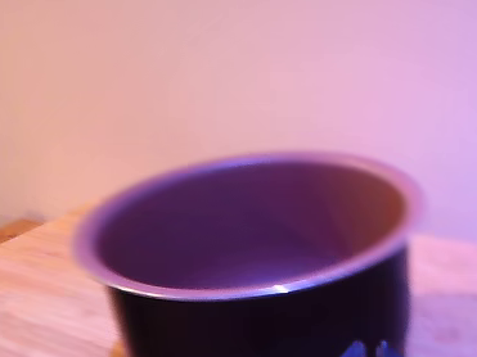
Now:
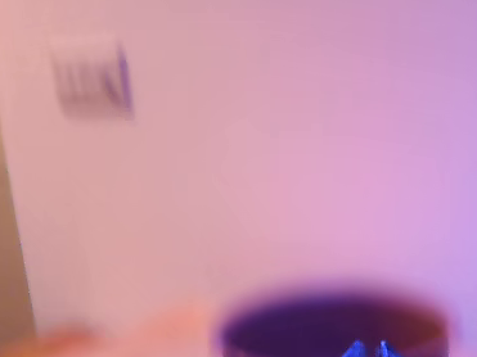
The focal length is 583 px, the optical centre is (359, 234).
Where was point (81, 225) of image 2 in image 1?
[16, 100]
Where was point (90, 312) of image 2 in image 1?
[43, 200]
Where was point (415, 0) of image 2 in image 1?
out of view
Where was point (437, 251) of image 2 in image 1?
[422, 112]
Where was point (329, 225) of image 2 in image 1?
[292, 86]
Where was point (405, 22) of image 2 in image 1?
out of view
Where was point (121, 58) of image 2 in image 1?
out of view
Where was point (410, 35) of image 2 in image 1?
out of view
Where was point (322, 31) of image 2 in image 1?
out of view
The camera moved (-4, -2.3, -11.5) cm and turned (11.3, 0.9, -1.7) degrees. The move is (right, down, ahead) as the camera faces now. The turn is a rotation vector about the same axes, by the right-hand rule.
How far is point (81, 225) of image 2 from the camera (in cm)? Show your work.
Same point in image 1: (16, 100)
Lens distortion: small
Corrected for the turn = (16, 100) rotated by (-11.3, -0.9, 1.7) degrees = (15, 207)
Disparity in x = 15 - 81 = -66 px
Pixels from centre = 15 - 359 = -344 px
Depth = (focal length × move right - pixels from centre × move ahead) / disparity = (583 × (-4) - (-344) × (-11.5)) / (-66) = (-2332 - 3956) / (-66) = -6288 / (-66) = 95.3 cm
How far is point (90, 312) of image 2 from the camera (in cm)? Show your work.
Same point in image 1: (43, 200)
Lens distortion: small
Corrected for the turn = (43, 200) rotated by (-11.3, -0.9, 1.7) degrees = (28, 306)
Disparity in x = 28 - 90 = -62 px
Pixels from centre = 28 - 359 = -331 px
Depth = (focal length × move right - pixels from centre × move ahead) / disparity = (583 × (-4) - (-331) × (-11.5)) / (-62) = (-2332 - 3806.5) / (-62) = -6138.5 / (-62) = 99.0 cm
